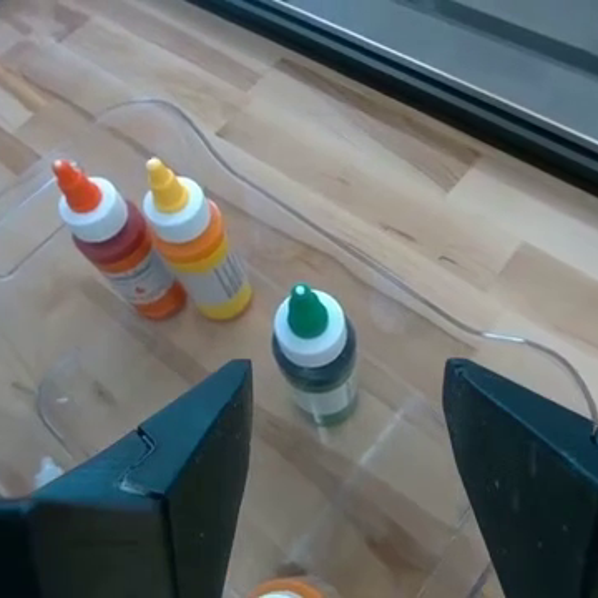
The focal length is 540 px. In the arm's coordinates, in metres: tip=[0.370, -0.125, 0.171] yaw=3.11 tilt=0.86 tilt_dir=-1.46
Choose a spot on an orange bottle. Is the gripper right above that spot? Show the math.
Orange bottle: at (102, 218)
Where the gripper would land: (390, 505)
Offset right in the image ≈ -0.118 m
Offset up in the image ≈ 0.110 m
Image right, in the arm's axes = (cos(yaw), sin(yaw)) = (cos(3.11), sin(3.11)) = (-1.000, 0.032)
Image up, in the arm's axes = (-sin(yaw), cos(yaw)) = (-0.032, -1.000)
Move = offset right · image right + offset up · image up = -0.118 · (-1.000, 0.032) + 0.110 · (-0.032, -1.000) = (0.114, -0.114) m
Target = tip + move = (0.370, -0.125) + (0.114, -0.114) = (0.484, -0.239) m
Length of the move = √(0.114² + (-0.114)²) = 0.161 m
Lined up (within 0.02 m)? 0.161 ≥ 0.02, so no
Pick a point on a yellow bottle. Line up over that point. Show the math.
Yellow bottle: at (183, 215)
Where the gripper would land: (390, 505)
Offset right in the image ≈ -0.078 m
Offset up in the image ≈ 0.109 m
Image right, in the arm's axes = (cos(yaw), sin(yaw)) = (cos(3.11), sin(3.11)) = (-1.000, 0.032)
Image up, in the arm's axes = (-sin(yaw), cos(yaw)) = (-0.032, -1.000)
Move = offset right · image right + offset up · image up = -0.078 · (-1.000, 0.032) + 0.109 · (-0.032, -1.000) = (0.075, -0.111) m
Target = tip + move = (0.370, -0.125) + (0.075, -0.111) = (0.445, -0.236) m
Length of the move = √(0.075² + (-0.111)²) = 0.134 m
Lined up before moving (within 0.02 m)? 0.134 ≥ 0.02, so no
